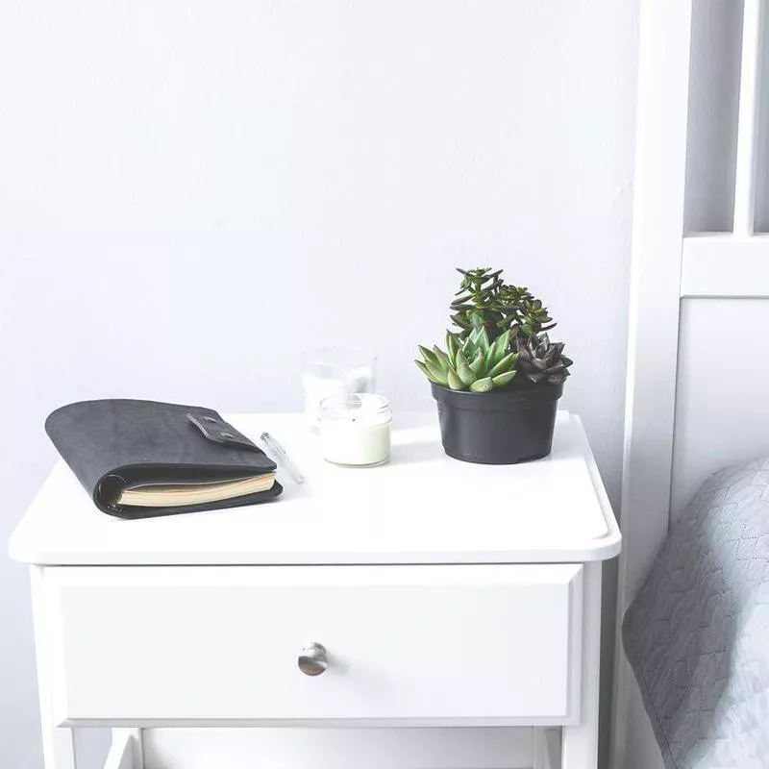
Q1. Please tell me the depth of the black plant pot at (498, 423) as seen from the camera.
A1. 158.2 centimetres.

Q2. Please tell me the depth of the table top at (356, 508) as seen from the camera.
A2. 150.0 centimetres.

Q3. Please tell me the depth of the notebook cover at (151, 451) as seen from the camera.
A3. 149.6 centimetres.

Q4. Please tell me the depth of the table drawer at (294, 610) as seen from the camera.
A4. 143.4 centimetres.

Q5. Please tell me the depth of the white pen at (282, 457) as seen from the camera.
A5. 159.7 centimetres.

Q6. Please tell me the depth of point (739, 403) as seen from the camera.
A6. 174.9 centimetres.

